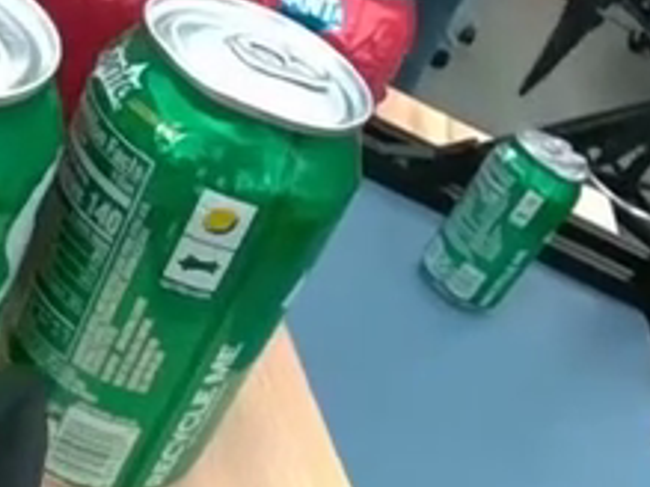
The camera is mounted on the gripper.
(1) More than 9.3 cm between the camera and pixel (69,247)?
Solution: Yes
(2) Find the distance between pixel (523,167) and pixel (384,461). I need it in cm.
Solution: 21.3 cm
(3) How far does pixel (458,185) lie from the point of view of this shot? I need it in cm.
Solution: 83.1 cm
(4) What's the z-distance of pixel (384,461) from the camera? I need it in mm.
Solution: 585 mm
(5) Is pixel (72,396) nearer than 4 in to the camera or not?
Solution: No
